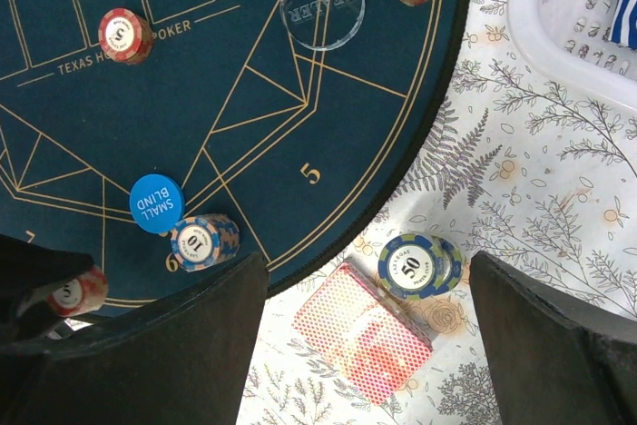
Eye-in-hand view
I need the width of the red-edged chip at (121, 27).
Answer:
Best guess: 0.041 metres.
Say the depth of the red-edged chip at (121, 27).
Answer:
0.309 metres.
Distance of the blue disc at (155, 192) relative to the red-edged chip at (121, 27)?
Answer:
Roughly 0.133 metres.
